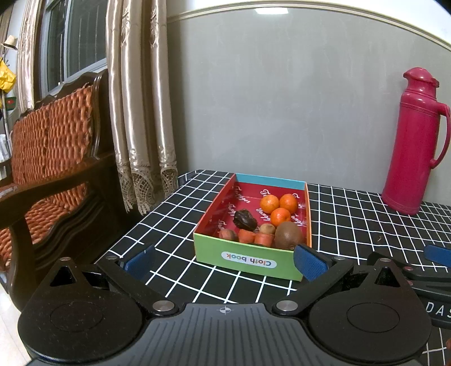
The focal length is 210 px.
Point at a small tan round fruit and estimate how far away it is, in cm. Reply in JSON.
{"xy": [267, 228], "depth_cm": 35.7}
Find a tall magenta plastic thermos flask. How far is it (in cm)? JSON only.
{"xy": [397, 196], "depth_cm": 41.7}
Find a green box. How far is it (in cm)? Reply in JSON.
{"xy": [243, 191], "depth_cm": 50.3}
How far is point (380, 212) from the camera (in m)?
0.422
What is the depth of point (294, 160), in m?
0.607
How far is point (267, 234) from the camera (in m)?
0.332
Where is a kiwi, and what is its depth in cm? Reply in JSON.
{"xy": [289, 234], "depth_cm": 31.0}
